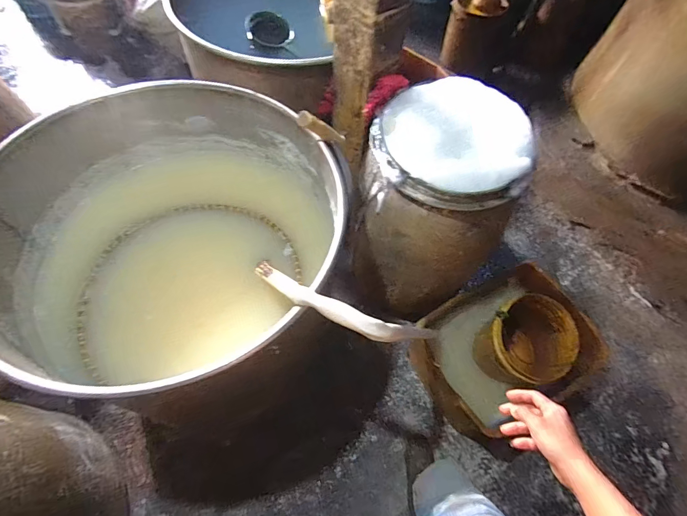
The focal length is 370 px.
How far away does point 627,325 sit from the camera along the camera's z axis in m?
1.554

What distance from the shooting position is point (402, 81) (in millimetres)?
1067

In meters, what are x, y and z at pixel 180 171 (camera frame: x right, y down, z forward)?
(-0.504, -0.268, 1.153)

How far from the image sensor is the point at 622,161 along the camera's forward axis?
1.875 metres

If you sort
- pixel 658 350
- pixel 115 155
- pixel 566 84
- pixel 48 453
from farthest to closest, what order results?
pixel 566 84
pixel 658 350
pixel 115 155
pixel 48 453

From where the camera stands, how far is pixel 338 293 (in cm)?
138.2

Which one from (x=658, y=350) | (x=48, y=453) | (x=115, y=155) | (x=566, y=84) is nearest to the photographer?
(x=48, y=453)

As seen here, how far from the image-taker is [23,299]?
881mm

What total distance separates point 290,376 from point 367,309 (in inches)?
14.53

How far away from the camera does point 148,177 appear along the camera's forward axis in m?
1.120

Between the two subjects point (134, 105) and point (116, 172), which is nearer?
point (134, 105)

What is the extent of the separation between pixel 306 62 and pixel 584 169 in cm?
161.6

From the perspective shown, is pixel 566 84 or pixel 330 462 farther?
pixel 566 84

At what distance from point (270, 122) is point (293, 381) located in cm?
87.3

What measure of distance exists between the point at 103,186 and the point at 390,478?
127.3 centimetres

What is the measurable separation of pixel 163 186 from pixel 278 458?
96.0cm

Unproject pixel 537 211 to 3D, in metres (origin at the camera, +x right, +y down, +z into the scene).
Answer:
(0.964, -0.232, 1.848)

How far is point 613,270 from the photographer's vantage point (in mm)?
1670

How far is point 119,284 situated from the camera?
0.967 m

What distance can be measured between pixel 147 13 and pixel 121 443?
2.322 metres

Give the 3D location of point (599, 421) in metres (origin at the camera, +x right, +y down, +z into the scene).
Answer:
(0.944, 0.604, 1.373)

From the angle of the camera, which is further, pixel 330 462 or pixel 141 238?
pixel 330 462

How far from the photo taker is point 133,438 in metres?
1.247
